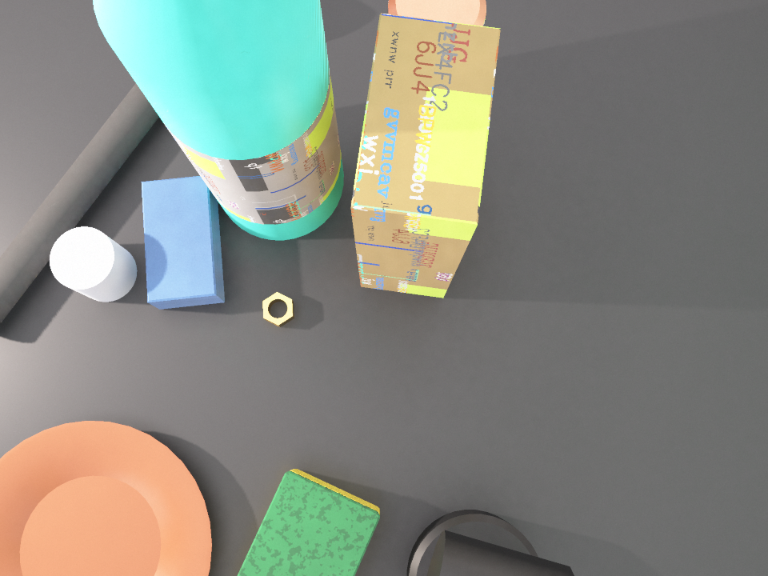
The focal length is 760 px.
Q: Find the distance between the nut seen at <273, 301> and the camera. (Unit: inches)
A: 19.8
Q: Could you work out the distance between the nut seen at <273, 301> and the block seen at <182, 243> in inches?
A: 2.7
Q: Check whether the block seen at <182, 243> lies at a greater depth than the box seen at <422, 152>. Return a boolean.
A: true
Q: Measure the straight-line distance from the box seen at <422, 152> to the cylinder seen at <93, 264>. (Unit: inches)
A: 9.5
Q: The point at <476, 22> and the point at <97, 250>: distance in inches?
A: 10.4
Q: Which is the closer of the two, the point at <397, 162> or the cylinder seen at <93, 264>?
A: point at <397, 162>
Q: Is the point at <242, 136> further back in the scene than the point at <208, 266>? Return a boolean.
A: false
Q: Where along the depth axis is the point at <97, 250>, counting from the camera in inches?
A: 18.6
